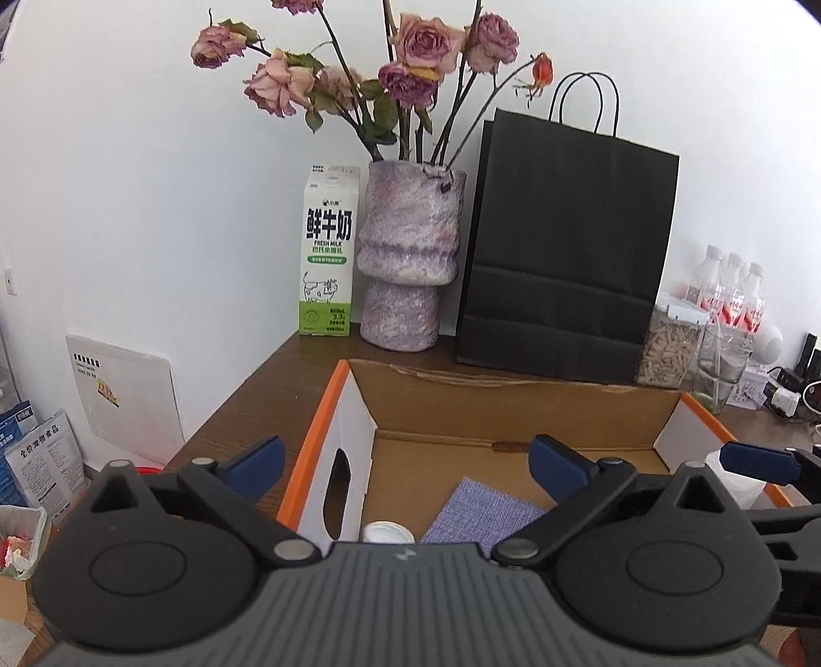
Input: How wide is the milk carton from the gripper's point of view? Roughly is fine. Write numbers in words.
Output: seven centimetres
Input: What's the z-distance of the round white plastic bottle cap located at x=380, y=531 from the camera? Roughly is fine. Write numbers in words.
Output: twenty-two centimetres
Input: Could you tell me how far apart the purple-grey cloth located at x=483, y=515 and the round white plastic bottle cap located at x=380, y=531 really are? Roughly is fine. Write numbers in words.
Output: seven centimetres
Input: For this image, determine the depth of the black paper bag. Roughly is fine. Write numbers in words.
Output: forty-three centimetres
